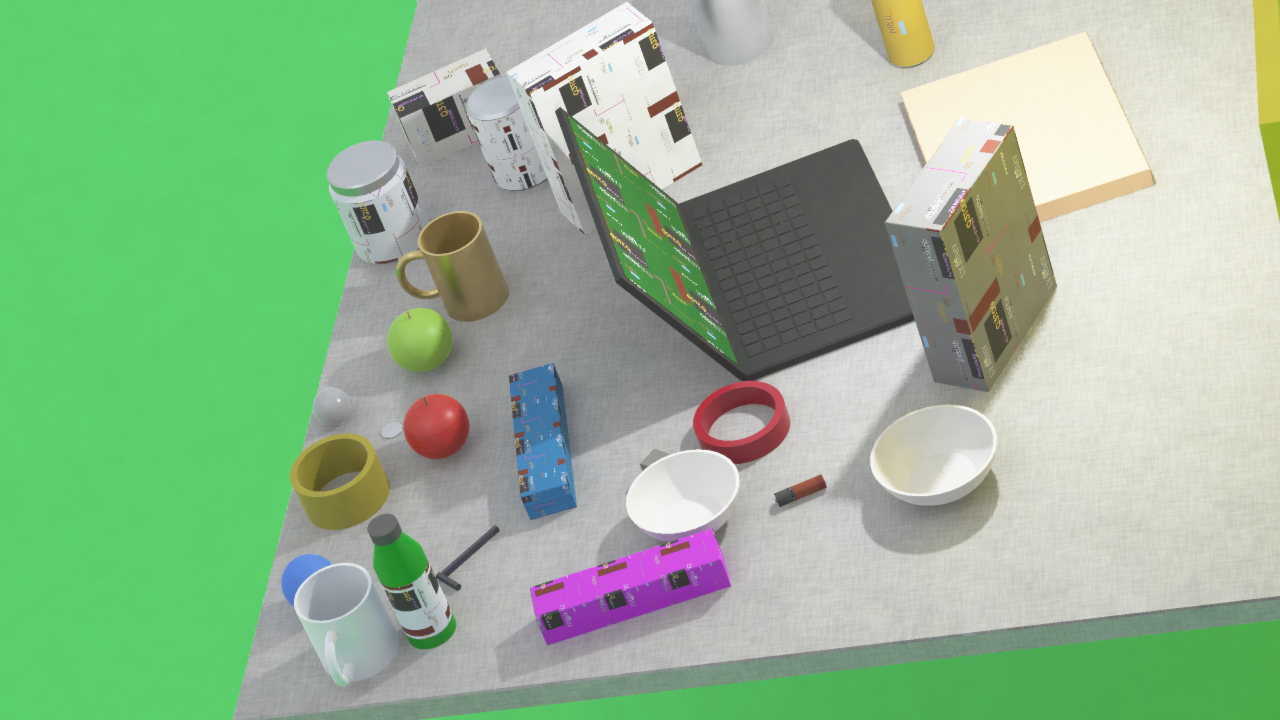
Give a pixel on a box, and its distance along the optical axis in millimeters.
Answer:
(629, 587), 3152 millimeters

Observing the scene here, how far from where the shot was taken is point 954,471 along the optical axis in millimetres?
3193

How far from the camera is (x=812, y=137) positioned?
11.978 feet

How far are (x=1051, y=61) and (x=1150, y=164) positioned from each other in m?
0.200

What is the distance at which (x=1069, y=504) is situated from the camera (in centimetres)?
312.3

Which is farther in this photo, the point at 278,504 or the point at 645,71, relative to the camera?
the point at 278,504

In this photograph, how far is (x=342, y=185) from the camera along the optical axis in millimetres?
3635

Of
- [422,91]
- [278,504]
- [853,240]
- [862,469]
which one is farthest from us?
[278,504]

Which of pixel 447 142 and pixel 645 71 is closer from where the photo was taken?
pixel 645 71

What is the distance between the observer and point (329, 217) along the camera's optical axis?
5.079m

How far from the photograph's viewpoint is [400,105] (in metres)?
3.787

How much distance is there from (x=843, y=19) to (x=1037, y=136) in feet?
1.247

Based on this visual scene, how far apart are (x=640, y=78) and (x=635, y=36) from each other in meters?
0.052

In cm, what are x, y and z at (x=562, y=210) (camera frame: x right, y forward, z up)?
(-8.5, 366.6, 16.4)

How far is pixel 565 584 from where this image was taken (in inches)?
125.21

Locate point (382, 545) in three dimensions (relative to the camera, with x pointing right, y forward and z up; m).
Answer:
(-0.242, 3.148, -0.174)

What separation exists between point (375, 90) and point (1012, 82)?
74.98 inches

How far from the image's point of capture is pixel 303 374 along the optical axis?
4.812 meters
